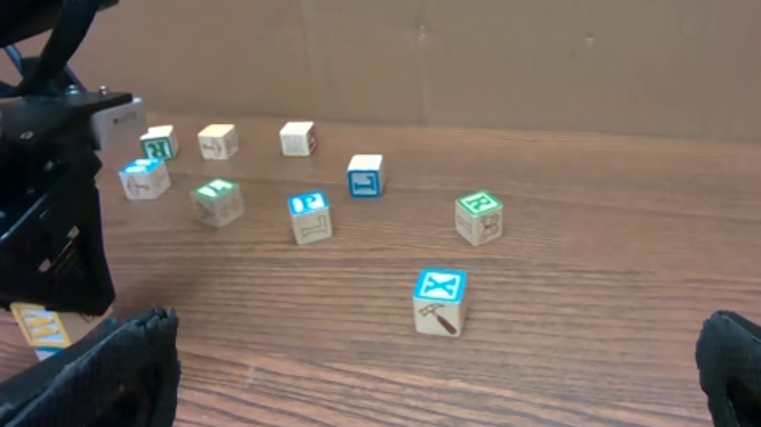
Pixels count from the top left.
Operator: Suppose the image is rotated 180 degrees. Which of the blue X-faced cube at pixel (366, 171) or the cream cube at pixel (441, 309) would end up nearer the bottom edge?
Robot: the blue X-faced cube
Operator: Which of the cream cube at pixel (441, 309) or the blue X-faced cube at pixel (366, 171) sits with a smaller gap to the image's upper border?
Robot: the blue X-faced cube
Operator: With one ping from a sonar on the camera, would it pick up the echo off the blue X-faced cube at pixel (366, 171) after the one off the cream cube at pixel (441, 309)?
Robot: yes
Operator: Would the blue X-faced cube at pixel (366, 171) need a longer hook than the cream cube at pixel (441, 309) to pull it in to the camera?
Robot: yes
